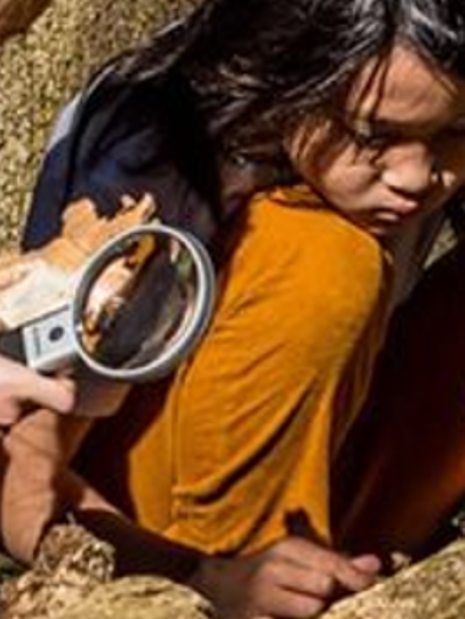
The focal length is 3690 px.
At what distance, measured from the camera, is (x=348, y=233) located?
4.67m

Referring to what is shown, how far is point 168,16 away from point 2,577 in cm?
89

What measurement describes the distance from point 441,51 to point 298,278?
336mm

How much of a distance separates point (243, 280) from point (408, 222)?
257 millimetres

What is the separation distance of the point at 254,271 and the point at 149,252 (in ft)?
1.61

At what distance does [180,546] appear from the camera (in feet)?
15.1

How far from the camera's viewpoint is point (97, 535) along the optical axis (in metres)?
4.50

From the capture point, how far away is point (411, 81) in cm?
461

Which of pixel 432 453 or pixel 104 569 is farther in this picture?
pixel 432 453

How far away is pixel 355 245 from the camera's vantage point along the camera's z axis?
4663 millimetres

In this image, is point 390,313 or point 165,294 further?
point 390,313

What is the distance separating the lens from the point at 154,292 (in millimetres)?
4206

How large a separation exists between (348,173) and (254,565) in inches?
23.2

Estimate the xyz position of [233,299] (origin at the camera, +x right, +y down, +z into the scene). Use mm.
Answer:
(1, -12, 4680)

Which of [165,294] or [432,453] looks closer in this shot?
[165,294]

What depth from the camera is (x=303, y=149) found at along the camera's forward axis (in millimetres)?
4691

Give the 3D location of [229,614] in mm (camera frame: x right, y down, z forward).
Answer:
(-3, 355, 4287)

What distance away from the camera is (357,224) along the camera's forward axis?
4.70 m

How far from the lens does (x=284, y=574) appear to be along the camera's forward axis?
14.0 ft

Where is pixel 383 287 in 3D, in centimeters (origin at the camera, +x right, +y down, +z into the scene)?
(19, -3, 469)

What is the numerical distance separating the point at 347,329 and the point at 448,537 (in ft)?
2.09
